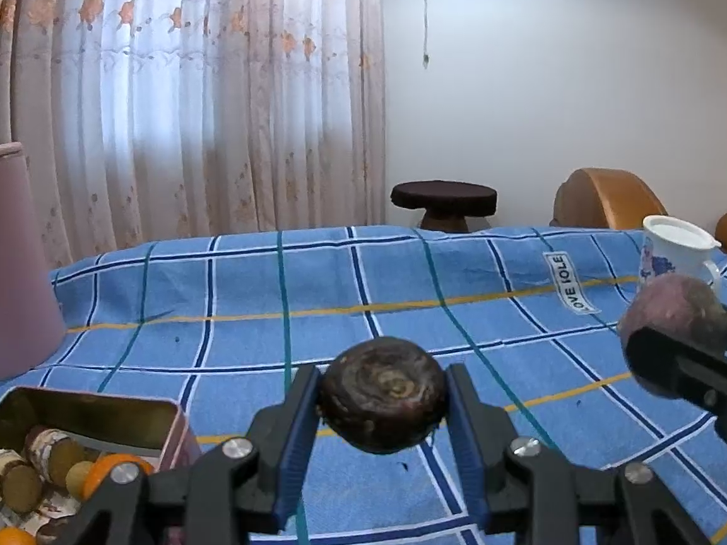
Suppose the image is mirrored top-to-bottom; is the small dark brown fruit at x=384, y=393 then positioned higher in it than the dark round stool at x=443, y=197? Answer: yes
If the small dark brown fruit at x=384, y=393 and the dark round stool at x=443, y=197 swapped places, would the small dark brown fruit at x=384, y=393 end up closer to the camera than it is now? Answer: no
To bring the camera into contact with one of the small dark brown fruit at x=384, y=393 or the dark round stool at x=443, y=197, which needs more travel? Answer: the dark round stool
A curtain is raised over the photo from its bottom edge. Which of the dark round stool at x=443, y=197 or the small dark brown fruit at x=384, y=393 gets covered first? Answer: the small dark brown fruit
